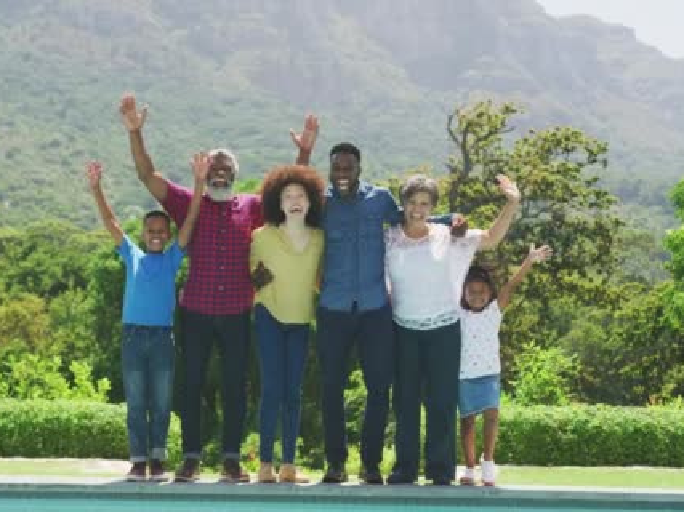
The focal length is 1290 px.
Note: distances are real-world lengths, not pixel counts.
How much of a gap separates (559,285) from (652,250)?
38605 millimetres

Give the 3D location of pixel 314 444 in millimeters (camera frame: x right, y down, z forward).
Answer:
(-324, 2241, 15348)

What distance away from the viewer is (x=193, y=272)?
7.34 metres

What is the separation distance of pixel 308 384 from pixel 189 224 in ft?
31.5

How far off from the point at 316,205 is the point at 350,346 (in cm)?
82

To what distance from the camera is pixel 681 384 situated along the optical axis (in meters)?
30.4

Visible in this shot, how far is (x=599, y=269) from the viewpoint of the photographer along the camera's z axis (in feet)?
106

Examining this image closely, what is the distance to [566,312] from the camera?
5254 cm

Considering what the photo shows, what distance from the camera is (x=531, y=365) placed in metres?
14.1

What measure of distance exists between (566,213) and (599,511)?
83.0ft

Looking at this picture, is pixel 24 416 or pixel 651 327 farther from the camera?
pixel 651 327

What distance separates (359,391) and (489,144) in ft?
57.1

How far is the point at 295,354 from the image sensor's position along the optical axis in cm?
725

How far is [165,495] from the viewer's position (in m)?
7.06

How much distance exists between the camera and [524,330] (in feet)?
100

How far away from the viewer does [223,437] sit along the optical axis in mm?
7484

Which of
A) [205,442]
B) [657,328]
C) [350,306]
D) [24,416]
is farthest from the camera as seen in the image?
[657,328]

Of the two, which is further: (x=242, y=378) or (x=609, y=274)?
(x=609, y=274)

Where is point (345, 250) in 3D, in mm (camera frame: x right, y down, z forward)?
(18, -31, 7135)

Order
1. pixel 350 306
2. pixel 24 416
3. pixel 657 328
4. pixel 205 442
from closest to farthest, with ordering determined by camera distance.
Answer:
1. pixel 350 306
2. pixel 24 416
3. pixel 205 442
4. pixel 657 328

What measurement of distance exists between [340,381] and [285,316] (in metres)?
0.49

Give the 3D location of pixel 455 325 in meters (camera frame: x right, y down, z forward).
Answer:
(0.64, 0.39, 7.32)
